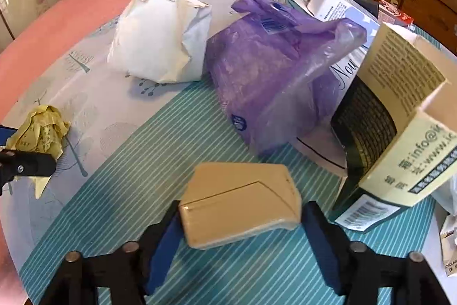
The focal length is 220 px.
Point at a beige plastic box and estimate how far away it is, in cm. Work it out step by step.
Pixel: (241, 205)
Endpoints: (179, 211), (295, 185)
Span in pixels = √((295 - 179)² + (211 - 185)²) = 119 px
Actual span ≈ 6.0 cm
Distance from the camera = focal length · actual span / span in pixels = 220 · 6.0 / 119 = 11.1 cm
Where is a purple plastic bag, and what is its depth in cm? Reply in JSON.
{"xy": [279, 72], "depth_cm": 11.6}
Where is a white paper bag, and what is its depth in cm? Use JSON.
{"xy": [160, 40], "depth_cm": 14.4}
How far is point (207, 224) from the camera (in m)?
0.097
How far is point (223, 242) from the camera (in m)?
0.097
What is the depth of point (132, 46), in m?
0.138
